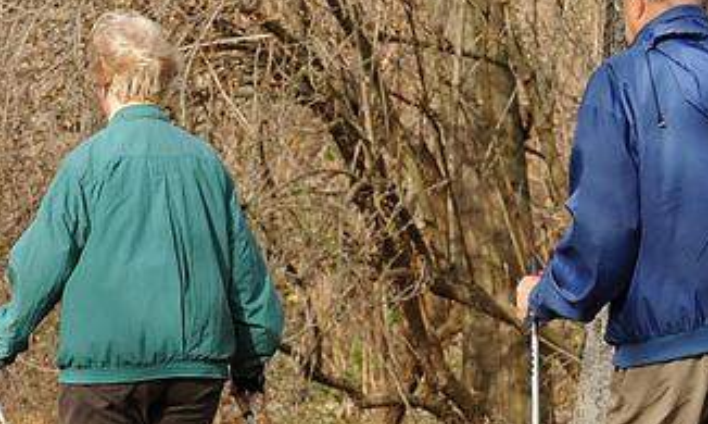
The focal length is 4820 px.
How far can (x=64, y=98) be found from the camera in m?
21.5

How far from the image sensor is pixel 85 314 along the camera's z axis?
1289 cm

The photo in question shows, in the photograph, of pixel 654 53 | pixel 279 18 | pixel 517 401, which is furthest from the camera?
pixel 517 401

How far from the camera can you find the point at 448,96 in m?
25.4

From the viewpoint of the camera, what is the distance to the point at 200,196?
515 inches

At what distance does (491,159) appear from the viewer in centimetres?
2596

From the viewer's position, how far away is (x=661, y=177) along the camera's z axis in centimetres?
1109

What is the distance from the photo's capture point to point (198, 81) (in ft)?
73.9

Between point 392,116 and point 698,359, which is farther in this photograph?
point 392,116

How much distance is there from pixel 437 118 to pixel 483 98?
15.9 inches

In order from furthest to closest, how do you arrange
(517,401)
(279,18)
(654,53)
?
(517,401)
(279,18)
(654,53)

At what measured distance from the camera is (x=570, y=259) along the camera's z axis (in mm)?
11283

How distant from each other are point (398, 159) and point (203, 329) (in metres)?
12.0

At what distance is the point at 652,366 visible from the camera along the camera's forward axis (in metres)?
11.3

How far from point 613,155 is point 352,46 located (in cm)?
1246

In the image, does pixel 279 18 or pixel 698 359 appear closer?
pixel 698 359

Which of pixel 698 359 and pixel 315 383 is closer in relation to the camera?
pixel 698 359

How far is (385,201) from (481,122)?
1.15 m

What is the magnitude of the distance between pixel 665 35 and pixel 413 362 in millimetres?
16212

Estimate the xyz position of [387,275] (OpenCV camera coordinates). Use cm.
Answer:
(18, 33, 2514)

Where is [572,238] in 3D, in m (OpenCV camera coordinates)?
(0.51, 0.06, 11.21)

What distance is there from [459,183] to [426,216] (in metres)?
0.26

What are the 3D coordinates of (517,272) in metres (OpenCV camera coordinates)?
(0.91, 0.34, 26.63)
